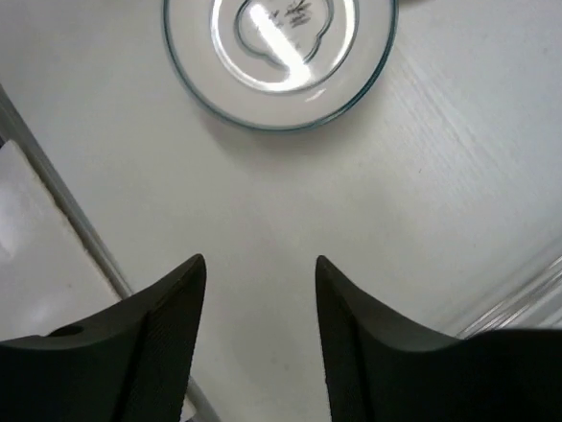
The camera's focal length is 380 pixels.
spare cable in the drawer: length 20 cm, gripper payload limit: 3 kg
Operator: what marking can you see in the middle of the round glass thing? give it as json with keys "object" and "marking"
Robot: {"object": "round glass dish or lid", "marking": "a curvy outlined shape with some small dark marks inside it"}
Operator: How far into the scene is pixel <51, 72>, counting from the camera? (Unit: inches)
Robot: about 17.9 inches
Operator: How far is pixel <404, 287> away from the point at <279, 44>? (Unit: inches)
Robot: about 11.0 inches
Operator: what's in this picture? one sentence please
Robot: a black two-fingered gripper is open above a pale, whitish surface, with a round clear glass dish or lid at the top and part of a white panel on the left.
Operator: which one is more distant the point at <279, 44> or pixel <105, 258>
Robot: pixel <105, 258>
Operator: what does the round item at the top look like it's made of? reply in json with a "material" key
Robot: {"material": "clear glass"}
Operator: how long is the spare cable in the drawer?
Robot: 20 cm
